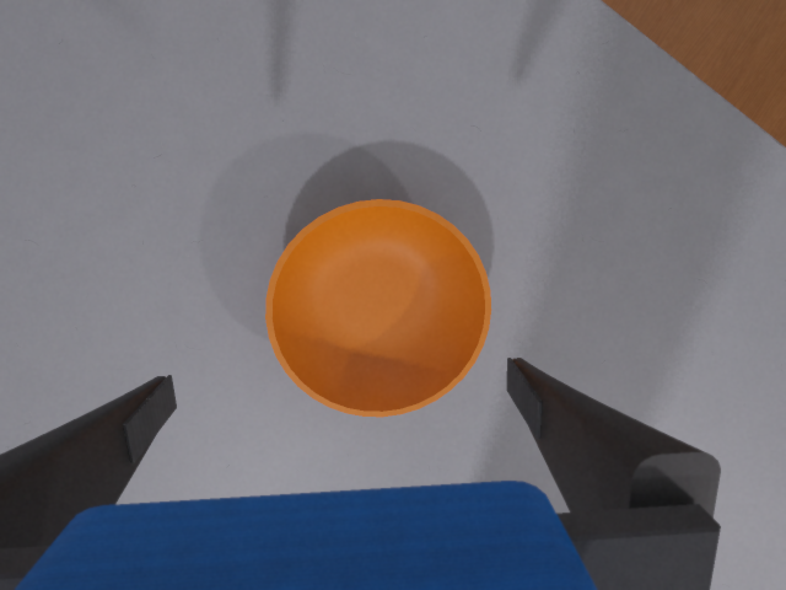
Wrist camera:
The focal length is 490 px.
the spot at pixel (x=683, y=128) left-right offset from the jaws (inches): right: 6.6
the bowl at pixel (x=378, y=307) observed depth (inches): 9.8
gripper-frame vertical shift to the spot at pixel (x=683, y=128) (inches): up: 3.1
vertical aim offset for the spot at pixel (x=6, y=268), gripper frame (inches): up: 0.6
